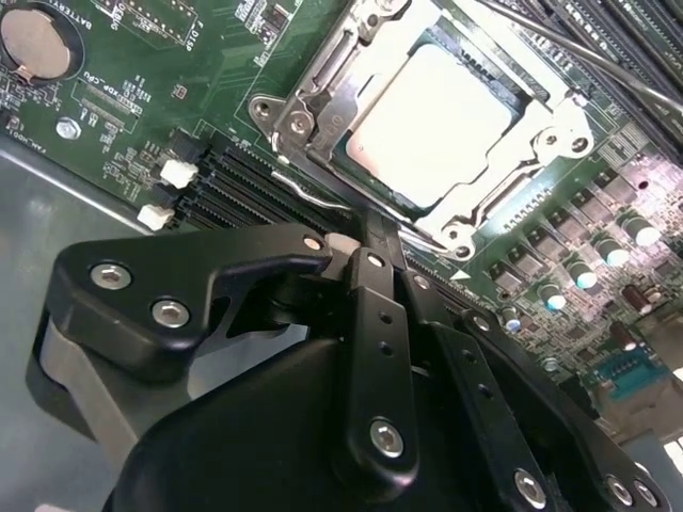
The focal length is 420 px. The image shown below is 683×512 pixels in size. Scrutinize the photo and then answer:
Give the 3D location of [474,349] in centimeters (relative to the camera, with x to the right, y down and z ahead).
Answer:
(3.1, 2.2, 9.6)

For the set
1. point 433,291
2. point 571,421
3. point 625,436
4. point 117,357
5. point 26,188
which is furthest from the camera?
point 625,436

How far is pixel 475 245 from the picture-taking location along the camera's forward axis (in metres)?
0.17

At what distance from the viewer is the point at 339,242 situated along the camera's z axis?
129 millimetres

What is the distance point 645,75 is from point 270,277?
0.13 metres

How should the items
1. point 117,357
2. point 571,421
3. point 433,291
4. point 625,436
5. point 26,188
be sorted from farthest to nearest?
point 625,436, point 26,188, point 433,291, point 571,421, point 117,357

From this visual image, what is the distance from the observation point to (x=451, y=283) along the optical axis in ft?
0.60

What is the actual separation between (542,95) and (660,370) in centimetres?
14.8

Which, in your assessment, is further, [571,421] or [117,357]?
[571,421]

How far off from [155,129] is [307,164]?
0.06 meters

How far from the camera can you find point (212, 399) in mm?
65

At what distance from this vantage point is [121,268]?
7.5 cm

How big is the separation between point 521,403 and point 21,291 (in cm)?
20.8

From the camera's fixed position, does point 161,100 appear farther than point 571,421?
Yes

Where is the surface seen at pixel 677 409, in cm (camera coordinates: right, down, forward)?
(14.8, 6.8, 18.4)

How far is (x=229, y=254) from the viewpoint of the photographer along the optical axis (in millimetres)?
93

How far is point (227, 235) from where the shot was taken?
0.10 metres

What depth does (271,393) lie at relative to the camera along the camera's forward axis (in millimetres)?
70

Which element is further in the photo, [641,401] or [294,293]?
[641,401]

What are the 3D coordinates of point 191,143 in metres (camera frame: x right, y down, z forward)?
(-0.048, -0.035, 0.135)

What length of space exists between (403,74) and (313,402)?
0.10 metres

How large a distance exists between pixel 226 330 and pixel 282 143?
76mm

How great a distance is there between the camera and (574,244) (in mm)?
171
